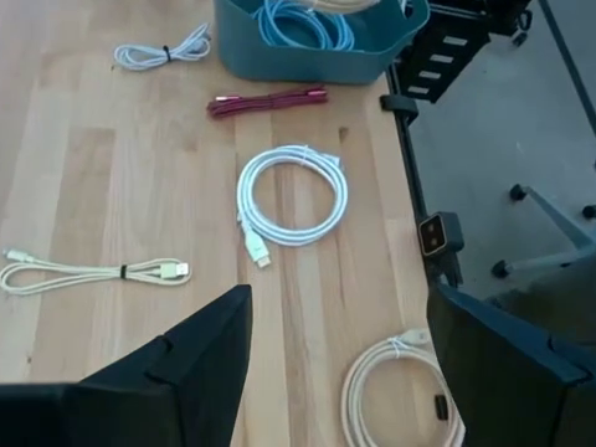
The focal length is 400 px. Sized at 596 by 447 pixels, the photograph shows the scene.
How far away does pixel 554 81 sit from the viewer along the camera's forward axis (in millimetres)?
2240

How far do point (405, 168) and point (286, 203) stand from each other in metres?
0.186

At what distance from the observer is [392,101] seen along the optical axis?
0.599 m

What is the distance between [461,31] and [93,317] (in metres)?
0.747

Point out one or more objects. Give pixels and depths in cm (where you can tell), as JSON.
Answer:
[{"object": "white coil", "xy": [292, 200], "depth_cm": 49.2}, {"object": "maroon cable", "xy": [267, 102]}]

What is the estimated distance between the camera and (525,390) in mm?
66

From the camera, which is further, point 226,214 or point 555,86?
point 555,86

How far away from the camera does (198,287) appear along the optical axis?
0.423 m

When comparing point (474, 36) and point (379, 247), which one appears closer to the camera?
point (379, 247)

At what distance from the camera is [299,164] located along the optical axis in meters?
0.515

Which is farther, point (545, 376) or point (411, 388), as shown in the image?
point (411, 388)

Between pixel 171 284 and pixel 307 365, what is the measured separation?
164 mm

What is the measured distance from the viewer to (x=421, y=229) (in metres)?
0.510

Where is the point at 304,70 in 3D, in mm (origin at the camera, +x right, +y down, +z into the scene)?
(9, -206, 542)

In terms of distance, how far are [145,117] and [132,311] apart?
0.235 m

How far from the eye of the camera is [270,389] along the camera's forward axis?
0.400 m

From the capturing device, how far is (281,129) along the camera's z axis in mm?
531

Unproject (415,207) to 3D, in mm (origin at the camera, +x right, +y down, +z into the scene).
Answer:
(156, -21, 535)
